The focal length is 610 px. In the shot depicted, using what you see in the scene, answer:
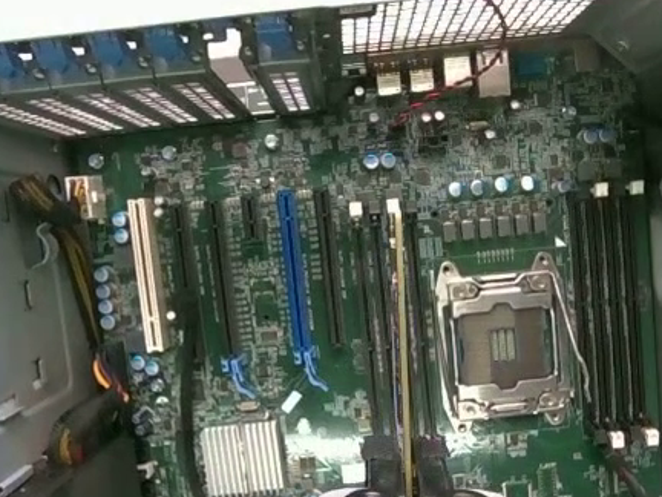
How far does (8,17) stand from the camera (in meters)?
0.199

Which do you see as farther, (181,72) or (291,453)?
(291,453)

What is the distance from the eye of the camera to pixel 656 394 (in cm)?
34.3

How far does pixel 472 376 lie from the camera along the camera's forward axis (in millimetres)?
346

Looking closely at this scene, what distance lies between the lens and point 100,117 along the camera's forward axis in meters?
0.303

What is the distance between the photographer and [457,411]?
34.8 cm

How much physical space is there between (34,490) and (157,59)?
0.187 metres

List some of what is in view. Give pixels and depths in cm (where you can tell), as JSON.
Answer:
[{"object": "ram", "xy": [403, 356]}, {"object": "bare CPU socket", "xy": [497, 345], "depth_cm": 34.5}]

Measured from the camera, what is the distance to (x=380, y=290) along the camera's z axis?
1.137ft

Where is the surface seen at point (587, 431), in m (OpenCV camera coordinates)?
(0.152, 0.109, 0.344)

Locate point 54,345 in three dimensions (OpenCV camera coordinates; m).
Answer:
(-0.143, 0.051, 0.319)

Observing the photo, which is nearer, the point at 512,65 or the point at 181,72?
the point at 181,72

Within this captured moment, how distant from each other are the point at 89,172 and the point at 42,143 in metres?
0.032

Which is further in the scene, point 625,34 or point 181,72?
point 625,34

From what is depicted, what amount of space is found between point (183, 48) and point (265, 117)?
0.114 metres

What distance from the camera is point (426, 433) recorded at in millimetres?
349

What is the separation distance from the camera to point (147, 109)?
0.975 feet

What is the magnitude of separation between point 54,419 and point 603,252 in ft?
1.018
